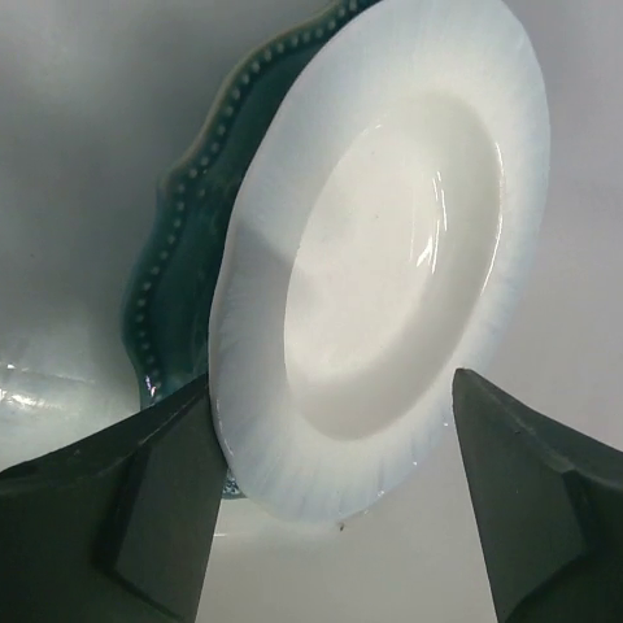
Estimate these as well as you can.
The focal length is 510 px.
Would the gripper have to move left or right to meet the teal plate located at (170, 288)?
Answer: left
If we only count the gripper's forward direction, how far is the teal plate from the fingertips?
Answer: 1.2 cm
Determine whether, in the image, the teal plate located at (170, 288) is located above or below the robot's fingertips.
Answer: above
